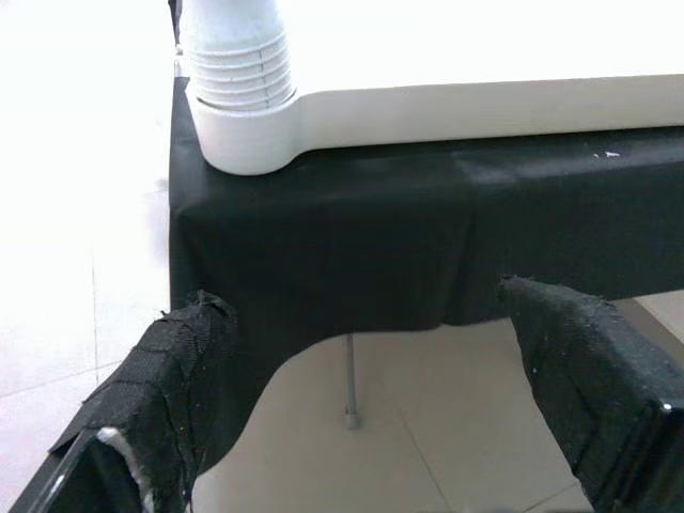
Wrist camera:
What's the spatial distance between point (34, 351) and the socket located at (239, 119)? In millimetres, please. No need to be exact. 932 mm
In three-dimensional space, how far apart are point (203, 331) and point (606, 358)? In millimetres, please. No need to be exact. 71 mm
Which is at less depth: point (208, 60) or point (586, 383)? point (586, 383)
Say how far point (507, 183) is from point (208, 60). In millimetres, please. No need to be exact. 195 mm
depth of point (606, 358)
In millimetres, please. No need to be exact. 68 mm
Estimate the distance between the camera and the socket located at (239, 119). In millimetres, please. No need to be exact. 233 mm
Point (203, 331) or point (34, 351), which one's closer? point (203, 331)
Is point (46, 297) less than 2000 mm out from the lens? yes
